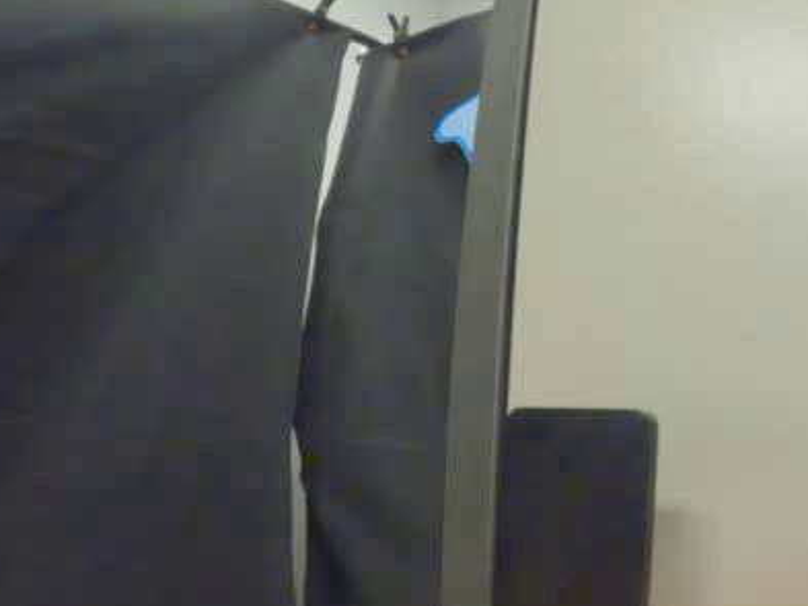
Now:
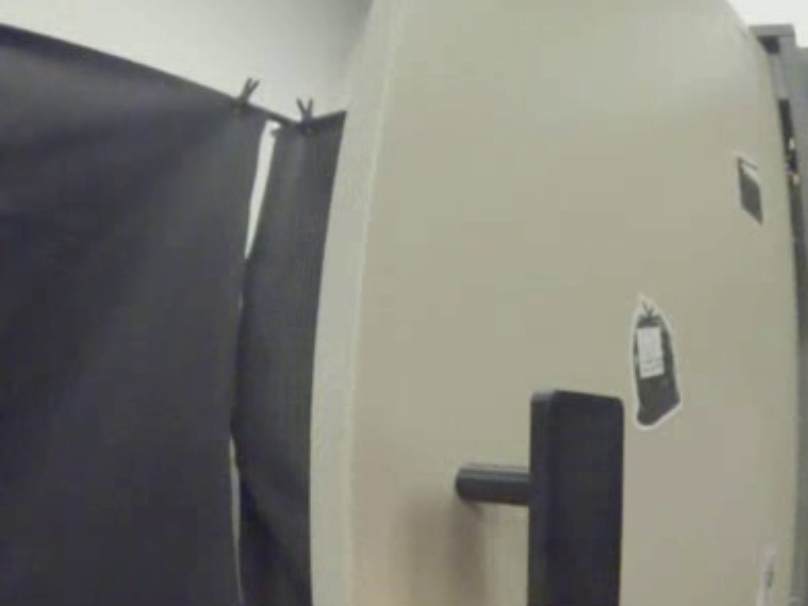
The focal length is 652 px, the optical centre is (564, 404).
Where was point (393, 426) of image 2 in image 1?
moved
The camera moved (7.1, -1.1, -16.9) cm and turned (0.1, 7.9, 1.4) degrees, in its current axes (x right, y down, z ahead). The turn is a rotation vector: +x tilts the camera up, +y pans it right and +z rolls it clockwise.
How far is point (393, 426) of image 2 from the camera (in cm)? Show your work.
In image 1: it moved, so can't triangulate
Estimated depth ≈ 12.9 cm
